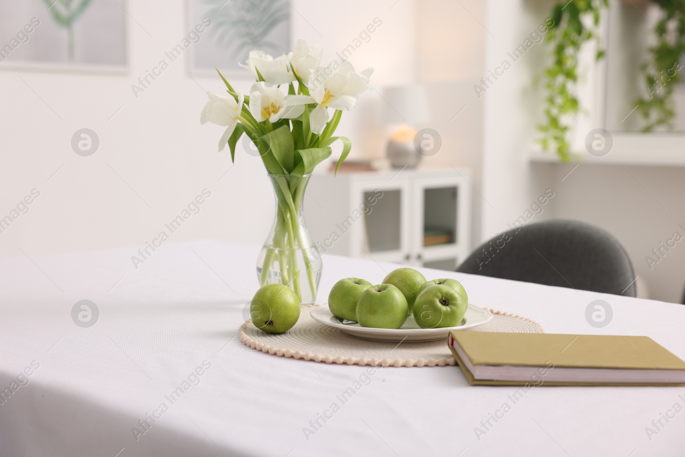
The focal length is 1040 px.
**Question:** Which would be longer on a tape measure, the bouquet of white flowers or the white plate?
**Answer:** The bouquet of white flowers

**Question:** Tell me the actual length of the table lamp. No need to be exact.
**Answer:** About 0.3 m

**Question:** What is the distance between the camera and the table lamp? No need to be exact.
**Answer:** About 3.6 m

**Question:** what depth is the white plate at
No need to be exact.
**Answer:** About 1.3 m

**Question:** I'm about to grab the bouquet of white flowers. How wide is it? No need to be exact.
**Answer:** About 0.2 m

